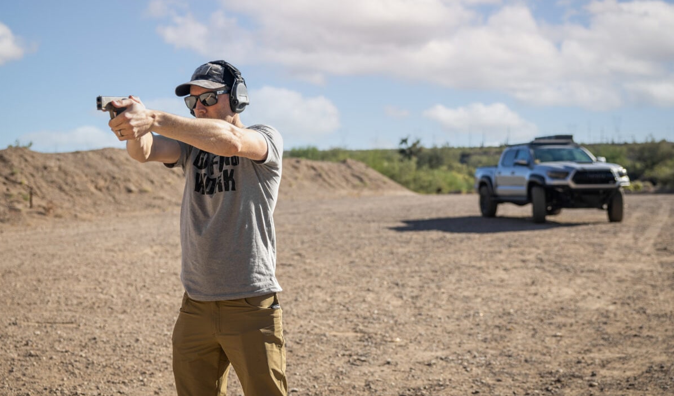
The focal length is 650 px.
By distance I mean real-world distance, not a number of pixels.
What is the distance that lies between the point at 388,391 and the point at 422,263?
6015 millimetres

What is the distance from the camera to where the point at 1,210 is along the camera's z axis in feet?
58.6

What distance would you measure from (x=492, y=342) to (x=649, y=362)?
137 cm

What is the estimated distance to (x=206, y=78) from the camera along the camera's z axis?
3017mm

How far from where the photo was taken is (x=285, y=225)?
16696 mm

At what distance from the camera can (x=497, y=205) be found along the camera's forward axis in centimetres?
1847

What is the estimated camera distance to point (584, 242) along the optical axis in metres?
13.0

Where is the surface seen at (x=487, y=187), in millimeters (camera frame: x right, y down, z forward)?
(4254, -300, 18532)

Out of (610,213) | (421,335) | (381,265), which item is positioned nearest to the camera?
(421,335)

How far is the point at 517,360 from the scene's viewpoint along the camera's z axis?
5.79m

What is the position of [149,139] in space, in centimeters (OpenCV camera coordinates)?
(-83, -26, 286)

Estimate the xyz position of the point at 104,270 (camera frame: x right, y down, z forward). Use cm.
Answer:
(-353, 110, 974)

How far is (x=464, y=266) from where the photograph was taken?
10597 millimetres

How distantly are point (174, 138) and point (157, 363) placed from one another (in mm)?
3583

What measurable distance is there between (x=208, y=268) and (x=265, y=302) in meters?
0.29

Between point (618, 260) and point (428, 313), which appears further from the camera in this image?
point (618, 260)

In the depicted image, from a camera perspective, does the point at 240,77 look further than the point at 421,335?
No

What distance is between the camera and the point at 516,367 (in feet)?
18.4

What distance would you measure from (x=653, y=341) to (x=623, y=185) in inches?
414

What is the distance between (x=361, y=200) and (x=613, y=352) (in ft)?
75.9

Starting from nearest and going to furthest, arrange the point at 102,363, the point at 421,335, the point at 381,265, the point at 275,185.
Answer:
the point at 275,185, the point at 102,363, the point at 421,335, the point at 381,265

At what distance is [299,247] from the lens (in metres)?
12.5

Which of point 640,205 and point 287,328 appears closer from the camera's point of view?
point 287,328
